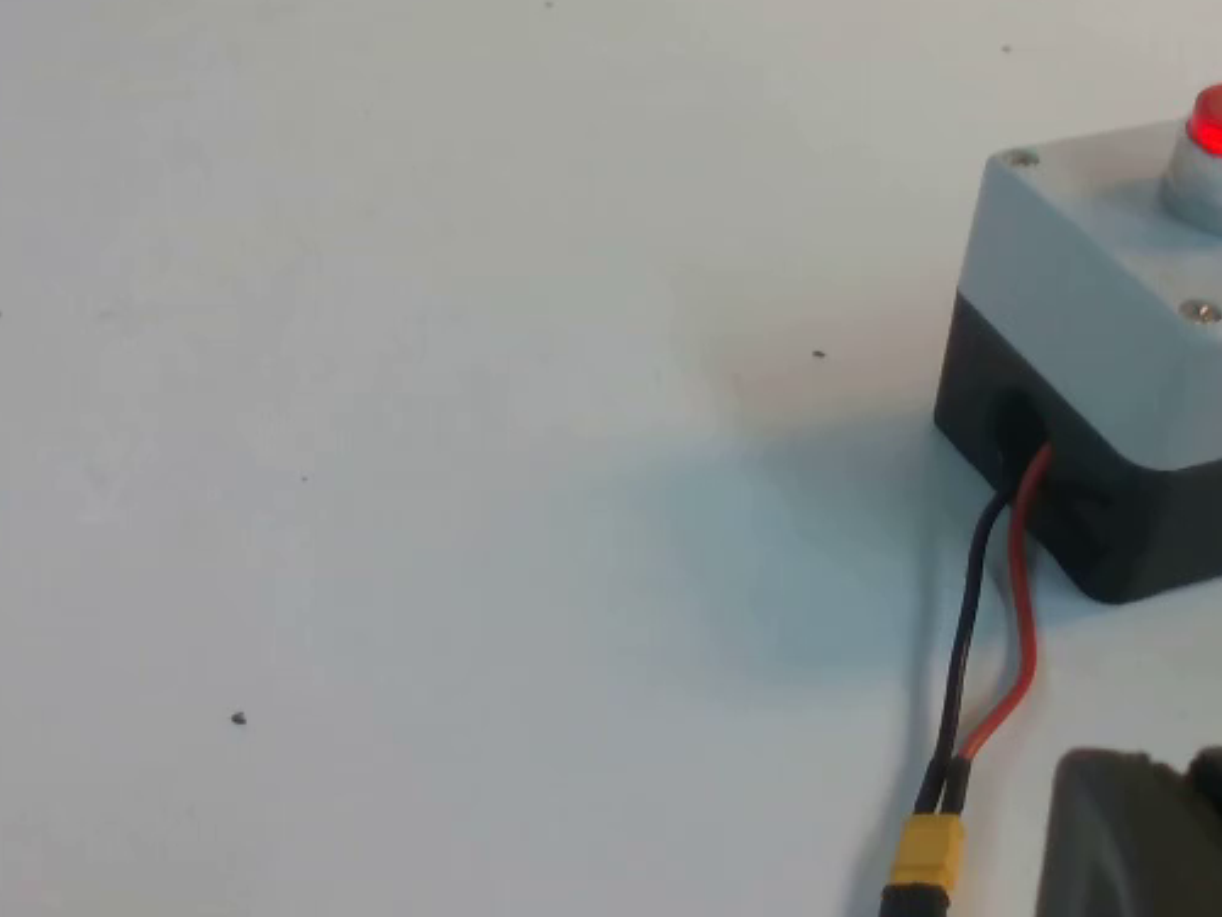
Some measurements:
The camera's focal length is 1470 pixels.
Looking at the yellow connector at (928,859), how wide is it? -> 1.1 centimeters
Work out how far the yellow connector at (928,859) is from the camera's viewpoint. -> 24.8 centimeters
